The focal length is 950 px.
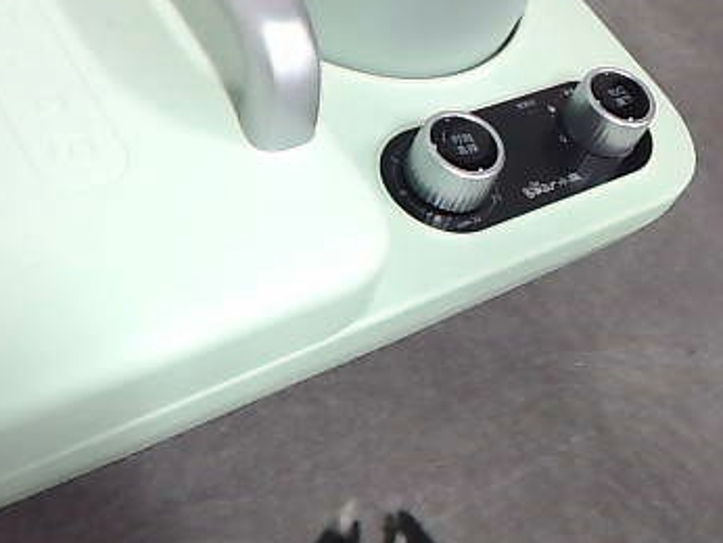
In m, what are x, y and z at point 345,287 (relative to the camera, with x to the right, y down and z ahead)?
(-0.005, 0.005, 0.286)

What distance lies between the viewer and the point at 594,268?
0.436m

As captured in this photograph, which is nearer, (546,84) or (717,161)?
(546,84)

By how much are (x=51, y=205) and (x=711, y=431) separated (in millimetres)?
285

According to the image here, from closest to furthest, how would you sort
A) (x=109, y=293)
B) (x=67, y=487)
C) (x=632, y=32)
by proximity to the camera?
1. (x=109, y=293)
2. (x=67, y=487)
3. (x=632, y=32)

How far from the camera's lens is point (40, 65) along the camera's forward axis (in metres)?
0.294

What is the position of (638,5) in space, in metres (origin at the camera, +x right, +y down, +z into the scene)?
(0.162, -0.155, 0.563)

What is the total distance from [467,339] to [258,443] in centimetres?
10.2

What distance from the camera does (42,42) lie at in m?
0.299

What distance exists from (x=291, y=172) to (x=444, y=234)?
0.237ft

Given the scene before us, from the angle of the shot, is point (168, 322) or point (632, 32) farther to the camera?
point (632, 32)

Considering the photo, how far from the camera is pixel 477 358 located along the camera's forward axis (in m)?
0.389

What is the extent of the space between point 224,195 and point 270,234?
19mm

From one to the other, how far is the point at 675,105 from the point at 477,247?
23.2 centimetres

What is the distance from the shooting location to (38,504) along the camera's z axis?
1.009ft

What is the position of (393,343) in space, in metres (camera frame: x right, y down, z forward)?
(0.013, 0.029, 0.381)

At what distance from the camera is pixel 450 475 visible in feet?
1.165

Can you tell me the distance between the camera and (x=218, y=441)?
0.337 meters

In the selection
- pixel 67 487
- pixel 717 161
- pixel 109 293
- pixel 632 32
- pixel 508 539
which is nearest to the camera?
pixel 109 293

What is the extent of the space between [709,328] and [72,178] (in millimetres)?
295

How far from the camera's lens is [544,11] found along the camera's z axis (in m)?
0.437

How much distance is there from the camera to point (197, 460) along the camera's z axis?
0.331 metres

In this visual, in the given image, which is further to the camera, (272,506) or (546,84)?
(546,84)
